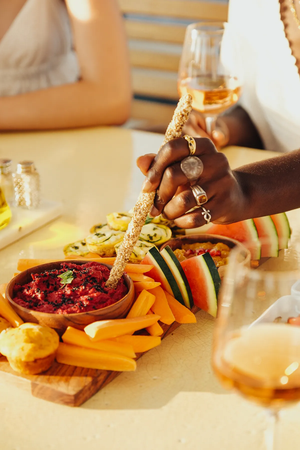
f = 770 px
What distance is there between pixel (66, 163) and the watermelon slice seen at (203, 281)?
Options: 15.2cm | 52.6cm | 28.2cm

52.6cm

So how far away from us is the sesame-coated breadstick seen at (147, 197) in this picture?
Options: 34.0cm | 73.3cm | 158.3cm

73.3cm

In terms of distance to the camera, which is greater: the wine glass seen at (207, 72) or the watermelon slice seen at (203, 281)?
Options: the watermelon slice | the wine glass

the wine glass

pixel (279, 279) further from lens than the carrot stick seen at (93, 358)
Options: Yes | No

No

